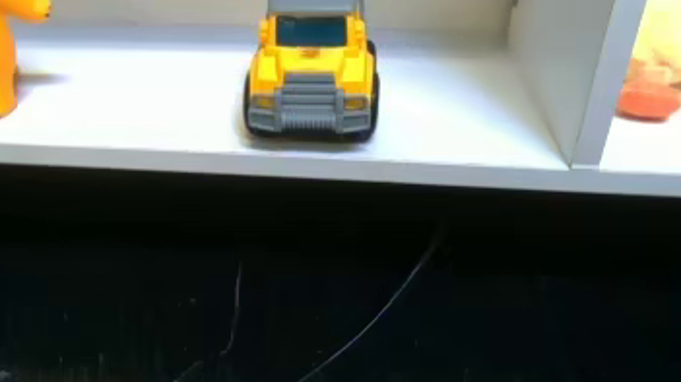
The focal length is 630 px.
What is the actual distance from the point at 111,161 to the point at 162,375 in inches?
4.22

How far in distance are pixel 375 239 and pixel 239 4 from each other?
0.647ft

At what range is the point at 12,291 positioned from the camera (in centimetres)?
33.8

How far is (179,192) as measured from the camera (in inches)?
17.08

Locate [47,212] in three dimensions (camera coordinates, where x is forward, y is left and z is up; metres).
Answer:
(0.409, 0.198, -0.014)

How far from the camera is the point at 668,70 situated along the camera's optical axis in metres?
0.348

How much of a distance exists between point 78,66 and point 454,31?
25.5 centimetres

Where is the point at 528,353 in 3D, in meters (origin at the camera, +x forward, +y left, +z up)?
(0.316, -0.092, -0.081)

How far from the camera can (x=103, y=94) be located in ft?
1.163

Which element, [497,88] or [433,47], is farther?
[433,47]

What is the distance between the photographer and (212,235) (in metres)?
0.393

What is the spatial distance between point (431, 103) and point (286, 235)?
12.1 cm

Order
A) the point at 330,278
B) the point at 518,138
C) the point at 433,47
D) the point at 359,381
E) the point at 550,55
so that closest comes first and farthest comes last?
1. the point at 359,381
2. the point at 518,138
3. the point at 550,55
4. the point at 330,278
5. the point at 433,47

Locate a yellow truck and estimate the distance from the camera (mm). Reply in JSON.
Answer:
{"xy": [311, 51], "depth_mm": 283}

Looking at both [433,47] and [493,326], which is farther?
[433,47]

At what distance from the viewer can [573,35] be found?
30.5cm

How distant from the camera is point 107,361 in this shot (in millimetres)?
297

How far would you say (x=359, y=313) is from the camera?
0.337 m

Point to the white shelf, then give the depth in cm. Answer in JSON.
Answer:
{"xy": [123, 117], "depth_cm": 32.9}
